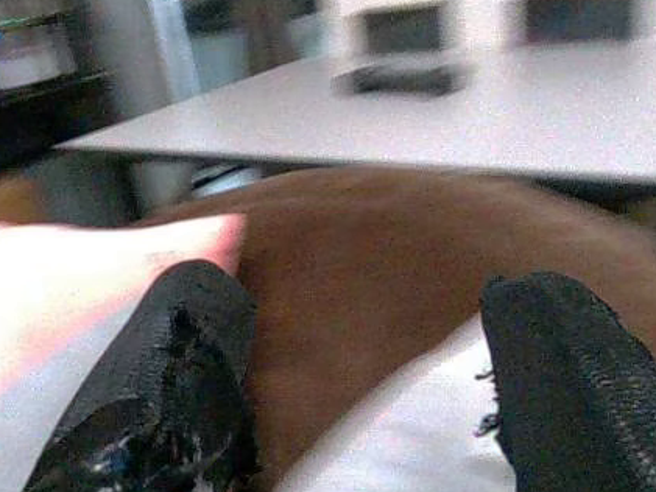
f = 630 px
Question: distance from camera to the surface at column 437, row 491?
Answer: 24.0 cm

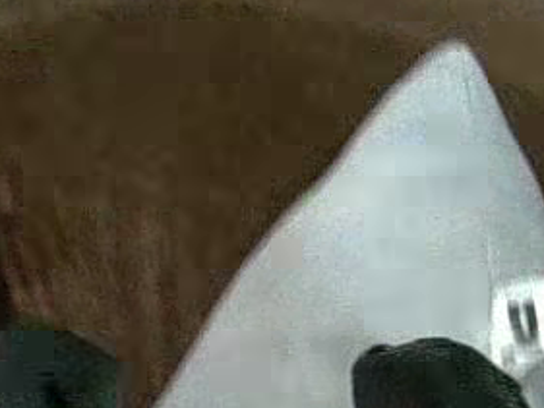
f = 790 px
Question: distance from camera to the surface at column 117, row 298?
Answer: 47.0 cm

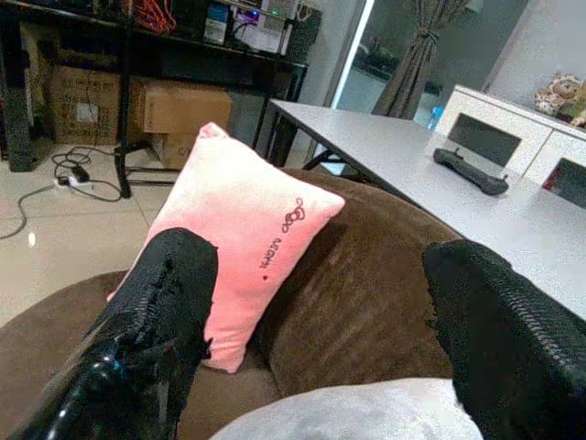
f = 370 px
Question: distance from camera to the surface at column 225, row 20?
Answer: 169.5 cm

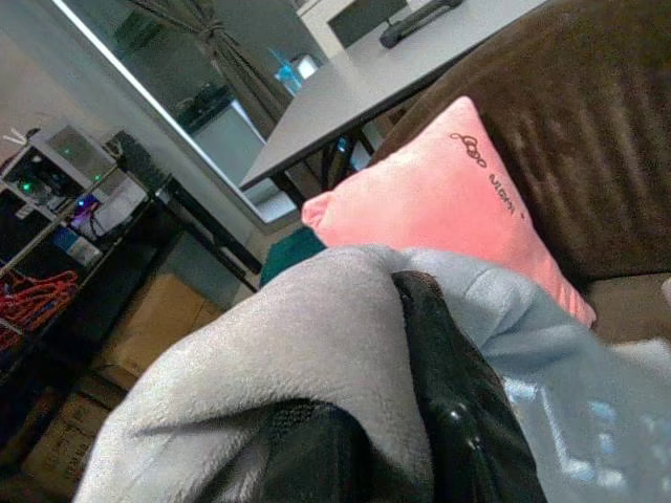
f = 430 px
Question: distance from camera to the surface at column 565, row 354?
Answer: 11.2 cm

